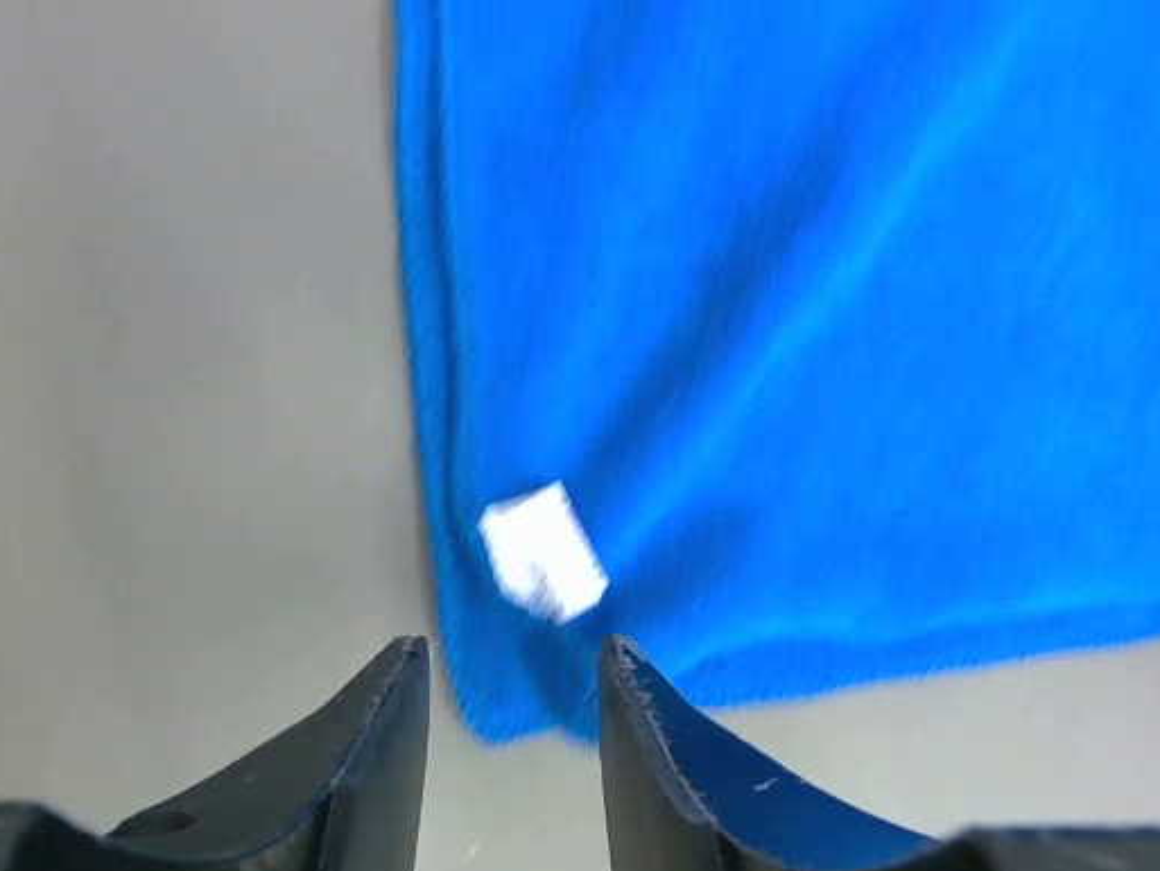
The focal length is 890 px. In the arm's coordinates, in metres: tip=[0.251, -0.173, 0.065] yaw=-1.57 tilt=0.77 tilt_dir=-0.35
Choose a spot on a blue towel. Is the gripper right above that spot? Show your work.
Blue towel: pixel (833, 283)
Spot straight below the gripper: (448, 601)
Error right in the picture ≈ 0.091 m
Error up in the picture ≈ 0.069 m
Picture right, in the arm's axes = (cos(yaw), sin(yaw)) = (cos(-1.57), sin(-1.57)) = (0.001, -1.000)
Picture up, in the arm's axes = (-sin(yaw), cos(yaw)) = (1.000, 0.001)
Move = error right × picture right + error up × picture up = 0.091 × (0.001, -1.000) + 0.069 × (1.000, 0.001) = (0.069, -0.091) m
Goal = tip + move = (0.251, -0.173) + (0.069, -0.091) = (0.320, -0.264) m
Distance to move = √(0.069² + (-0.091)²) = 0.114 m
Lined up (within 0.02 m)? 0.114 ≥ 0.02, so no
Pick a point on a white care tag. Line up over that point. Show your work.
White care tag: pixel (550, 575)
Spot straight below the gripper: (448, 601)
Error right in the picture ≈ 0.021 m
Error up in the picture ≈ 0.006 m
Picture right, in the arm's axes = (cos(yaw), sin(yaw)) = (cos(-1.57), sin(-1.57)) = (0.001, -1.000)
Picture up, in the arm's axes = (-sin(yaw), cos(yaw)) = (1.000, 0.001)
Move = error right × picture right + error up × picture up = 0.021 × (0.001, -1.000) + 0.006 × (1.000, 0.001) = (0.006, -0.021) m
Goal = tip + move = (0.251, -0.173) + (0.006, -0.021) = (0.257, -0.194) m
Distance to move = √(0.006² + (-0.021)²) = 0.022 m
Lined up already (within 0.02 m)? 0.022 ≥ 0.02, so no
